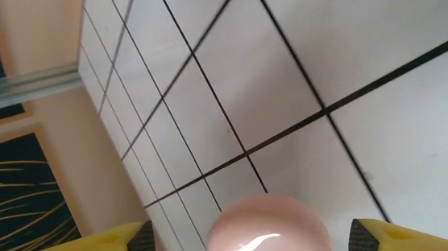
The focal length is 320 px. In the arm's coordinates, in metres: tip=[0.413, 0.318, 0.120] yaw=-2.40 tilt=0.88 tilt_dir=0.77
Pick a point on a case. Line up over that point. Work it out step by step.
Case: pixel (268, 241)
Going straight down, the gripper lands at: (416, 124)
Error right in the image ~ -0.006 m
Error up in the image ~ -0.016 m
Image right, in the arm's axes = (cos(yaw), sin(yaw)) = (cos(-2.40), sin(-2.40)) = (-0.737, -0.675)
Image up, in the arm's axes = (-sin(yaw), cos(yaw)) = (0.675, -0.737)
Move = error right * image right + error up * image up = -0.006 * (-0.737, -0.675) + (-0.016) * (0.675, -0.737) = (-0.006, 0.016) m
Goal = tip + move = (0.413, 0.318) + (-0.006, 0.016) = (0.407, 0.334) m
Distance to move = sqrt((-0.006)**2 + 0.016**2) = 0.017 m
Already lined up (within 0.02 m)? 0.017 < 0.02, so yes
